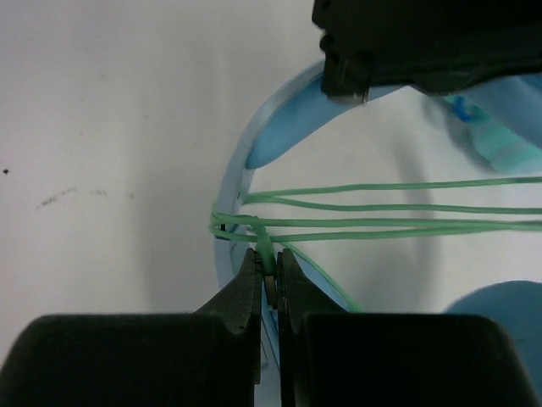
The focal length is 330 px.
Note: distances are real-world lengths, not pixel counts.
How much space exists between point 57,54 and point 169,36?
3.29 inches

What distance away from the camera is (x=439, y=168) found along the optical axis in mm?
275

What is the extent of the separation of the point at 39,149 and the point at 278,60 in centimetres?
19.0

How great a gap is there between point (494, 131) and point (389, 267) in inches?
4.86

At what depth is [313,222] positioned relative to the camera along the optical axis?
248mm

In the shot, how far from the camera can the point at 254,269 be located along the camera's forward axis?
0.116 metres

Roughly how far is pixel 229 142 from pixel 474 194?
206mm

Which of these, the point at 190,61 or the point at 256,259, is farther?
the point at 190,61

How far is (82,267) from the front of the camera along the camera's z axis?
21.9 cm

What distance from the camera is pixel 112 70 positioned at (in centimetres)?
25.0

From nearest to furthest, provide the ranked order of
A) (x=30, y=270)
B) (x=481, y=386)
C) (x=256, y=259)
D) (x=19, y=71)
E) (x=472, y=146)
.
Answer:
(x=481, y=386) < (x=256, y=259) < (x=30, y=270) < (x=19, y=71) < (x=472, y=146)

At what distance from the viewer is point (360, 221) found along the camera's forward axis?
0.254 metres

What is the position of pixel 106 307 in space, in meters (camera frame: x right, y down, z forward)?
(-0.110, 0.066, 0.216)

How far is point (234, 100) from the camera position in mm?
260

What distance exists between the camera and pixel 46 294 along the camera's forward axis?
0.212m

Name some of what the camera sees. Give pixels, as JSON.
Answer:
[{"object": "strands", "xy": [389, 223]}]

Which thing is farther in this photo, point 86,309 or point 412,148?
point 412,148

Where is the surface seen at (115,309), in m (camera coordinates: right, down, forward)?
(-0.105, 0.068, 0.217)
